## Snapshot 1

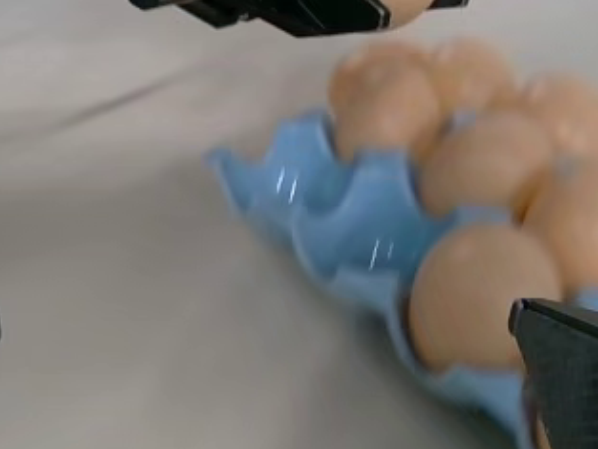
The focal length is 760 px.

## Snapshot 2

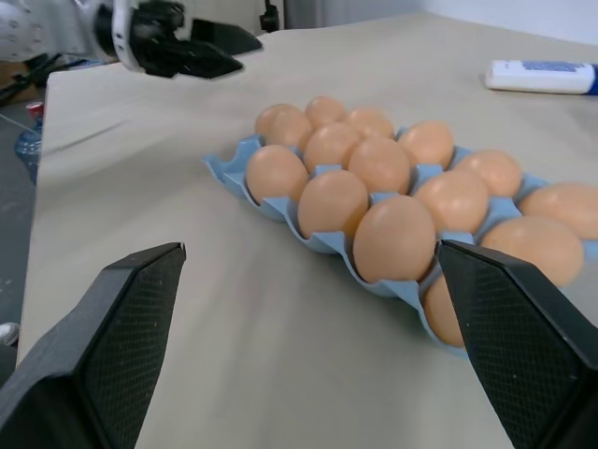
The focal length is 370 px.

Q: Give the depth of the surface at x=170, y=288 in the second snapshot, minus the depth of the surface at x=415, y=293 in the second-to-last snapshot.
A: -120 mm
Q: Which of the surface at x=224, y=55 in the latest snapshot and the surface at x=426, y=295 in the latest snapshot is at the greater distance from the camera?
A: the surface at x=224, y=55 in the latest snapshot
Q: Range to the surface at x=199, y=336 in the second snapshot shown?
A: about 194 mm
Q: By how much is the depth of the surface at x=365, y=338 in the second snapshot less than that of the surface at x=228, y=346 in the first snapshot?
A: 57 mm
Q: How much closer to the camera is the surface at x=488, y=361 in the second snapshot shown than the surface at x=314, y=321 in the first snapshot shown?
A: 179 mm
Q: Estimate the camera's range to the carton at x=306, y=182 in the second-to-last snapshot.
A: about 288 mm
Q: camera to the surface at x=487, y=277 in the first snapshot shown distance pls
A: about 200 mm
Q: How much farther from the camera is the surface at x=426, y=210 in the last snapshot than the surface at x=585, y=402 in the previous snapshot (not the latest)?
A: 95 mm
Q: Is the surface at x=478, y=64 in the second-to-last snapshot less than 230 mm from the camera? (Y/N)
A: N
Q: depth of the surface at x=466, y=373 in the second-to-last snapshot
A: about 190 mm
